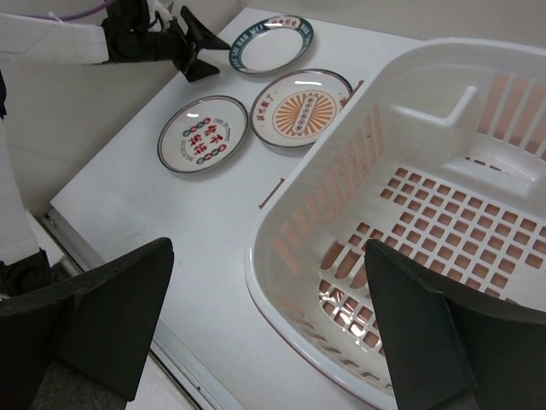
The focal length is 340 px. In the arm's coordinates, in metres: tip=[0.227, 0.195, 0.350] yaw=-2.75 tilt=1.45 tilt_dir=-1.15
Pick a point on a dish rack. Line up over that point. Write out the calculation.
Dish rack: pixel (429, 166)
Spot straight below the gripper: (352, 354)
Error right in the picture: about 0.142 m
Error up in the picture: about 0.244 m
Picture right, in the arm's axes = (cos(yaw), sin(yaw)) = (cos(-2.75), sin(-2.75)) = (-0.924, -0.382)
Picture up, in the arm's axes = (-sin(yaw), cos(yaw)) = (0.382, -0.924)
Move = error right * picture right + error up * picture up = 0.142 * (-0.924, -0.382) + 0.244 * (0.382, -0.924) = (-0.038, -0.280) m
New position = tip + move = (0.227, 0.195) + (-0.038, -0.280) = (0.189, -0.085) m
Distance to move = sqrt((-0.038)^2 + (-0.280)^2) = 0.283 m
Lined up before the move (within 0.02 m)? 0.283 >= 0.02, so no
